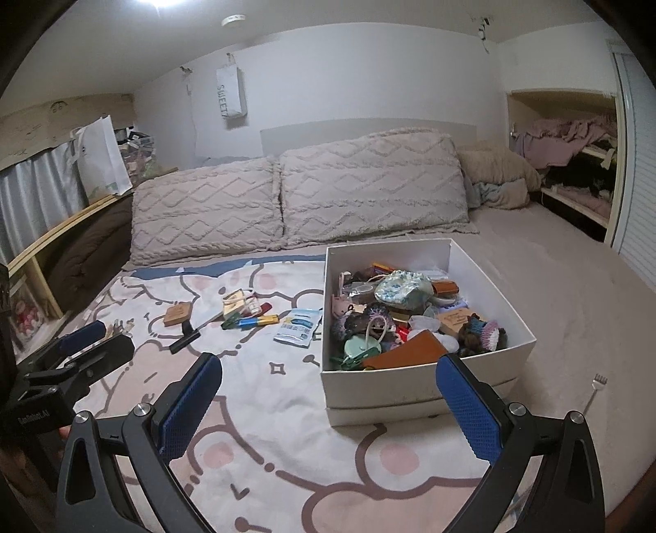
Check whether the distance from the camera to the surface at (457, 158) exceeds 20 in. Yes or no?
yes
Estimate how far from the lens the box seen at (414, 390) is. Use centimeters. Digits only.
25.1
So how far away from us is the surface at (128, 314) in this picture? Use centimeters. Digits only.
54.3
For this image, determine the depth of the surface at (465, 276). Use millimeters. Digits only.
422
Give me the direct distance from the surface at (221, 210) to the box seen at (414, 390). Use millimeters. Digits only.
825
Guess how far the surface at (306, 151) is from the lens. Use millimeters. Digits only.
851
